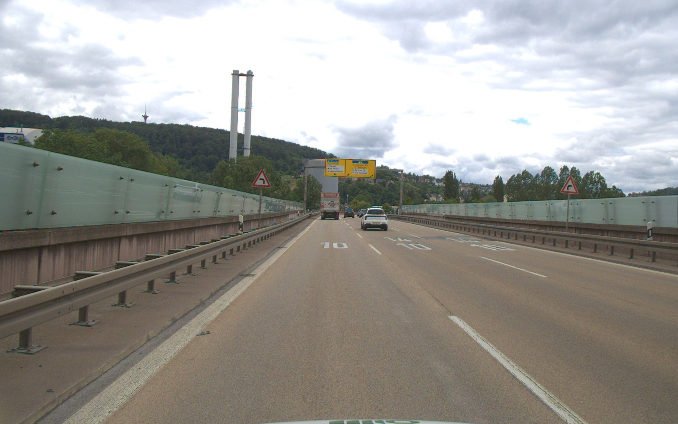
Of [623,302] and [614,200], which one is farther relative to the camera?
[614,200]

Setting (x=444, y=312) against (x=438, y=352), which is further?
(x=444, y=312)

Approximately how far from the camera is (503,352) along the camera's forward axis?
6.34 meters

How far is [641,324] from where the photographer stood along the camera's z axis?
26.6 ft

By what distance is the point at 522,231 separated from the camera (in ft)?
96.7

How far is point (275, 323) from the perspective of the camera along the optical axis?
780cm

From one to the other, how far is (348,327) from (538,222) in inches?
989

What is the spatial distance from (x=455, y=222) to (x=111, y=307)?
39241mm

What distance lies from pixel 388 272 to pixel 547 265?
5.56m

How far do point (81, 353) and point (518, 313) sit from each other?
620cm

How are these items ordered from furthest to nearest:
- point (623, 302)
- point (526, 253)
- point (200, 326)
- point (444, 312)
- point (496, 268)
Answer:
point (526, 253)
point (496, 268)
point (623, 302)
point (444, 312)
point (200, 326)

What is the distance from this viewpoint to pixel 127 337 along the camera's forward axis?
6.45 m

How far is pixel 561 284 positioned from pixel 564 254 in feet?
31.2

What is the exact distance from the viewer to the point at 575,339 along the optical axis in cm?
703

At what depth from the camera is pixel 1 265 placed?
676 cm

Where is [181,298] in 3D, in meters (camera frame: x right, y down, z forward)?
(-2.65, 1.39, 9.27)

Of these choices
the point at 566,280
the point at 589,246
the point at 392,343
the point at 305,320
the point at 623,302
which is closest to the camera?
the point at 392,343

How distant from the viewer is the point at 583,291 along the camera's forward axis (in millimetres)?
11445

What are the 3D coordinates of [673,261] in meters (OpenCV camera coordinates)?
(10.30, 1.57, 17.83)

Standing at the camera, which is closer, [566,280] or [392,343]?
[392,343]

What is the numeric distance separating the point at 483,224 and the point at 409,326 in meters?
30.4

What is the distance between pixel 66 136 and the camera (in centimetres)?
7271

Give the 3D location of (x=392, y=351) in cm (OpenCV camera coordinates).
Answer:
(52, 149, 626)
